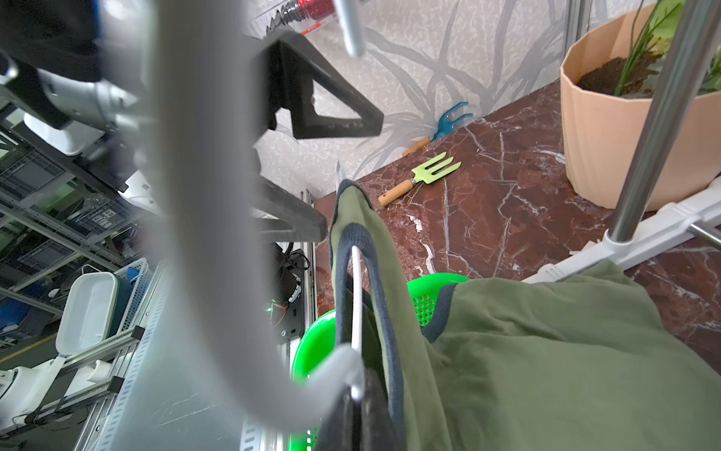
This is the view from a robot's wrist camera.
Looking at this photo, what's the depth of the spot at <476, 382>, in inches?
9.4 in
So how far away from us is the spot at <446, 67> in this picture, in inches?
24.9 in
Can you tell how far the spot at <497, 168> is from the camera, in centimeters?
53.8 cm
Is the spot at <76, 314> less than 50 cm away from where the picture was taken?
no
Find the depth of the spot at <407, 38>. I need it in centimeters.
58.2 cm
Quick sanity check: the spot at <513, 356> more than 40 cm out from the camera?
no
